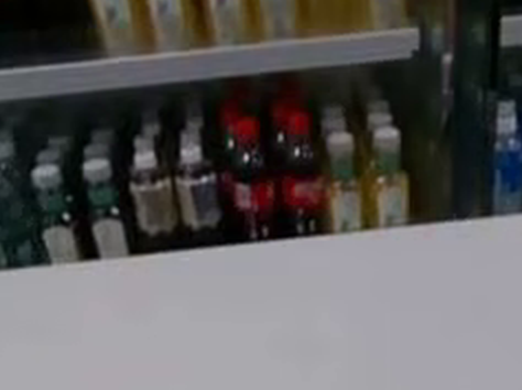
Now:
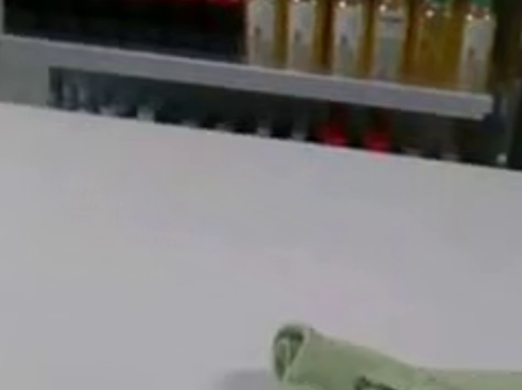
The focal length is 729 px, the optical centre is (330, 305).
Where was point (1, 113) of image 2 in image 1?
out of view
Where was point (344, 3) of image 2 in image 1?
out of view
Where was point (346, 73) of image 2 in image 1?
[234, 40]
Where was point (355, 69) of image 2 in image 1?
[244, 32]
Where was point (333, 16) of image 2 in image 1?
out of view
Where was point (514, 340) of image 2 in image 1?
out of view
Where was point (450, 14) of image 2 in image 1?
out of view
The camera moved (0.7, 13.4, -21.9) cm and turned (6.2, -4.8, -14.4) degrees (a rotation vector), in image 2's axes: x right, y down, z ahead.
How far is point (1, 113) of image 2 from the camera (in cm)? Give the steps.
Same point in image 1: out of view, so can't triangulate
Depth by eye ≈ 56.2 cm
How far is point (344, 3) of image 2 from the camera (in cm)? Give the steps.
Same point in image 1: out of view, so can't triangulate
Depth by eye ≈ 121.3 cm
